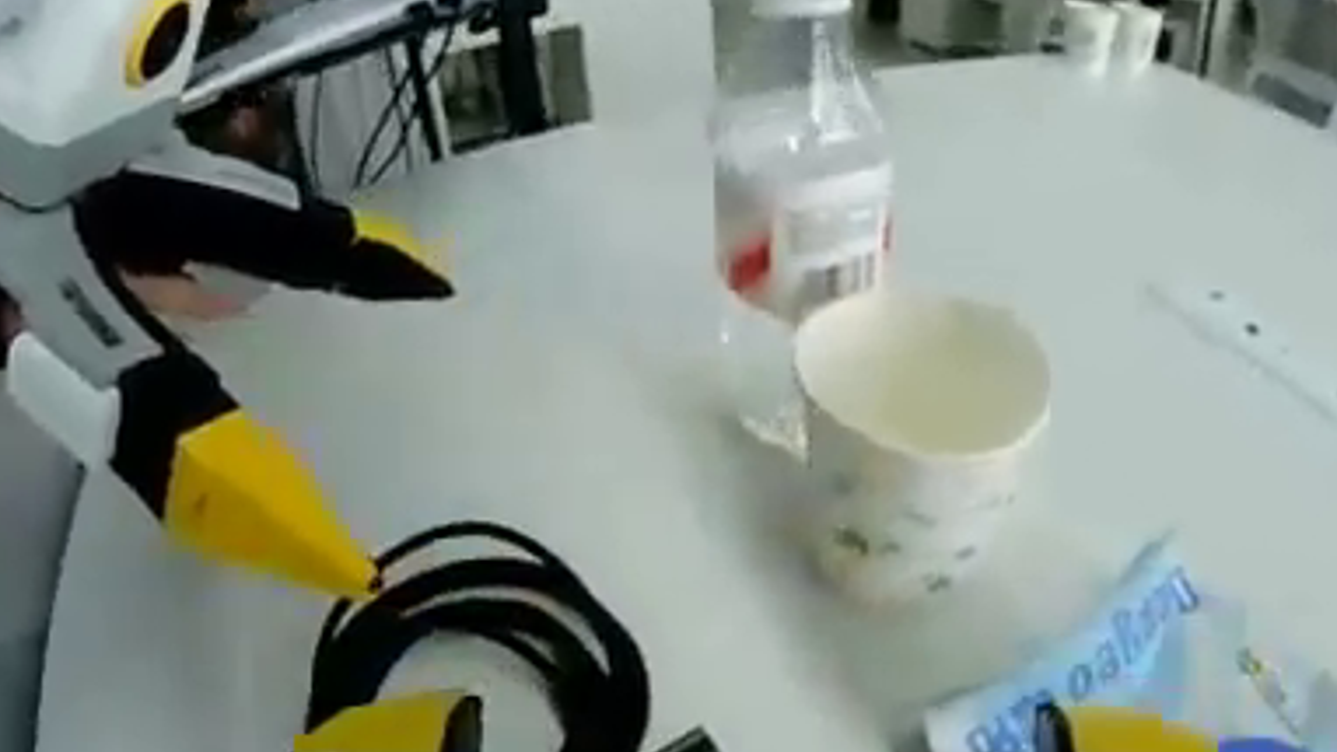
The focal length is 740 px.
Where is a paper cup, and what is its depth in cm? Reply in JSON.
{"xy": [929, 386], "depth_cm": 19.2}
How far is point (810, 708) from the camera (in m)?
0.195
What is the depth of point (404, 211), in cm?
49.4
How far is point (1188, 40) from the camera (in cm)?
260.8
